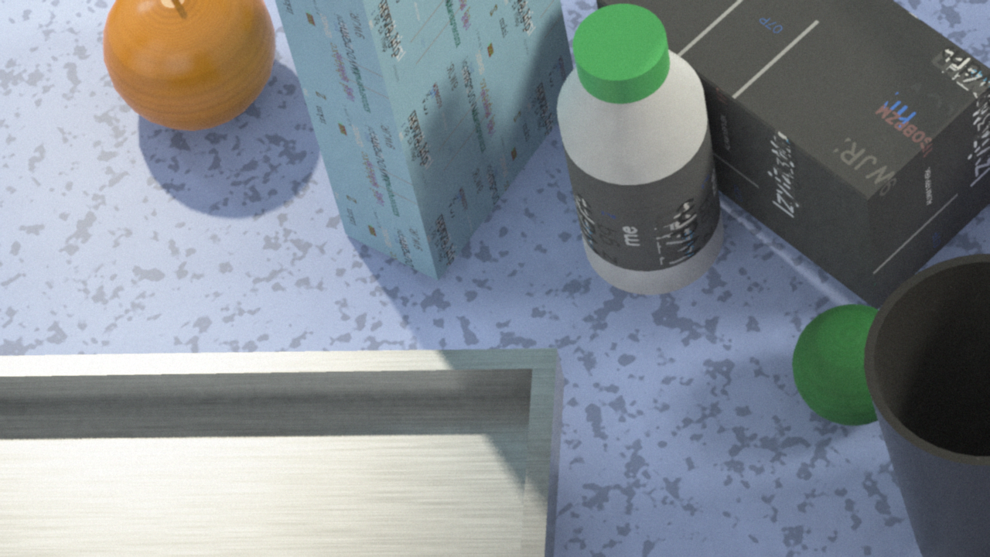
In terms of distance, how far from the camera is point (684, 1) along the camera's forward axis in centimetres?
127.3

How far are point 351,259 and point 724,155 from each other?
0.444 feet

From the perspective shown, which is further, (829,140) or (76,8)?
(76,8)

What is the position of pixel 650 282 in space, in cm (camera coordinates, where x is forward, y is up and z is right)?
(128.8, -0.1, 5.2)

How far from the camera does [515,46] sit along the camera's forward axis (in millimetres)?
1280

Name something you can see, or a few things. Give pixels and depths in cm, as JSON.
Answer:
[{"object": "bottle", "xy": [639, 155], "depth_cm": 122.6}]

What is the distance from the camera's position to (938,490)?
1151mm

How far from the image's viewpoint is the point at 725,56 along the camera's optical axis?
1259 mm

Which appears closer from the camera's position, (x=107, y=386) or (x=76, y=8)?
(x=107, y=386)

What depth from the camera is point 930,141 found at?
123.2cm

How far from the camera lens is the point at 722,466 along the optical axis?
1.255 m

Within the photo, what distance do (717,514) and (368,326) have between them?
0.467ft

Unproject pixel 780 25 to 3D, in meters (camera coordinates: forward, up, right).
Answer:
(1.263, 0.084, 0.094)

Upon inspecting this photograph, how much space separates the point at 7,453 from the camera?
1291 millimetres

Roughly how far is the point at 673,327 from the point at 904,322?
5.34 inches

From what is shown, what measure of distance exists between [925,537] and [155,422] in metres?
0.268

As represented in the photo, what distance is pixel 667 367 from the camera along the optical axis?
1.278m

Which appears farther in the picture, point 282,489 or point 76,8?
point 76,8
